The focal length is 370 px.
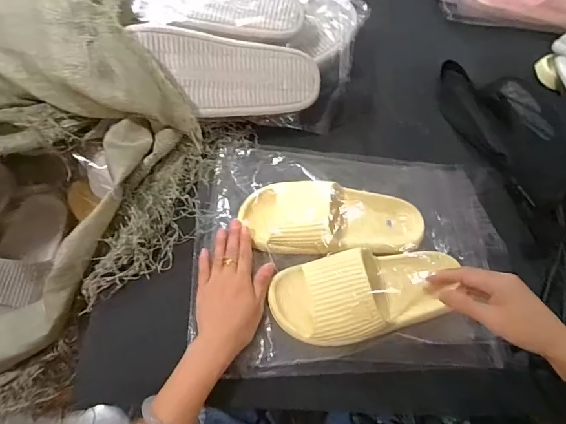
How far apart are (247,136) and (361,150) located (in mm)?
179

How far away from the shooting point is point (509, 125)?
59.0 cm

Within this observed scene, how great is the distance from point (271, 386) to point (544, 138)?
1.887ft

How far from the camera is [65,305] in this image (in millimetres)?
474

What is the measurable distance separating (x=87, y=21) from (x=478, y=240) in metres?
0.600

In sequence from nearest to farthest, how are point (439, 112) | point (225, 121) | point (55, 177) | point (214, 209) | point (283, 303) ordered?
point (283, 303), point (214, 209), point (225, 121), point (439, 112), point (55, 177)

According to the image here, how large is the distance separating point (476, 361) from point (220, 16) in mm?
572

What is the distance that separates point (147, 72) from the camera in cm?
47.3

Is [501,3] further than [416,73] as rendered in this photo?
Yes

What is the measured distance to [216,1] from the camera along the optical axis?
0.543 metres

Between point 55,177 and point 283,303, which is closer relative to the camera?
point 283,303

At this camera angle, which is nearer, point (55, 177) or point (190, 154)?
point (190, 154)

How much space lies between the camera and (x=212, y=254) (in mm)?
480

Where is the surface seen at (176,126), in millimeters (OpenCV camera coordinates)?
(-147, -117, 512)

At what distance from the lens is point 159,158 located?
0.516 m

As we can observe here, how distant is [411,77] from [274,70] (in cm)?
28.9

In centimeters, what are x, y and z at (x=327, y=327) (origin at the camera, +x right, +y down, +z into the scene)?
(5.1, 13.1, 42.6)

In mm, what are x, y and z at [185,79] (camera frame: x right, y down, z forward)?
(-134, -181, 513)

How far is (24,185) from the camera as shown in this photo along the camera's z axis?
2.363 feet

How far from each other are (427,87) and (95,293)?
62.1 centimetres

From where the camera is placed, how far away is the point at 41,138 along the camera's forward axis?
57.6cm

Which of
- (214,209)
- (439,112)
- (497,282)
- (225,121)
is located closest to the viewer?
(497,282)

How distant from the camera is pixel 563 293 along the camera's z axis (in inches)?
19.51
